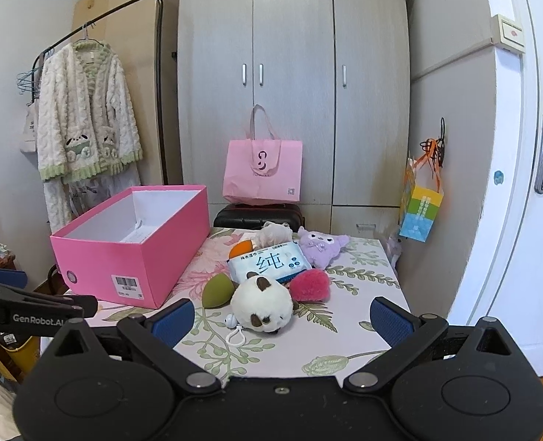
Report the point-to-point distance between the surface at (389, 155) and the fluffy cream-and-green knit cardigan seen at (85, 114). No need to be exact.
About 135 centimeters
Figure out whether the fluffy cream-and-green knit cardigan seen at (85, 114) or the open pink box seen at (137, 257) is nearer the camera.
The open pink box
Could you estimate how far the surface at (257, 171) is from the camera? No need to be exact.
About 110 centimeters
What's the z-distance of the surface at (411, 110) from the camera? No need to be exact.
About 111 centimeters
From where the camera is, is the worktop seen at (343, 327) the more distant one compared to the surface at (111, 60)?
Nope
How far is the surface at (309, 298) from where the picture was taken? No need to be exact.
About 38 centimeters
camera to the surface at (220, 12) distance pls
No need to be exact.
About 96 centimeters
